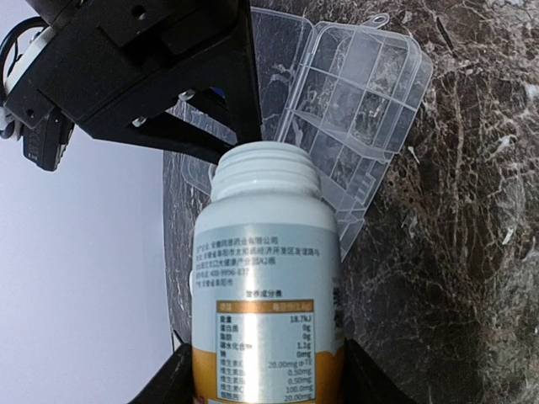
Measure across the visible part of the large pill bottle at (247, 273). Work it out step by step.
Actual size ≈ 4.3 cm
Edge pixels: (191, 274), (337, 272)
Size in the image = √((337 - 191)² + (274 - 272)²) = 146 px
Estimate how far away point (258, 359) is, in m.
0.063
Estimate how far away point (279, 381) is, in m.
0.061
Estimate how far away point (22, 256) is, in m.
0.373
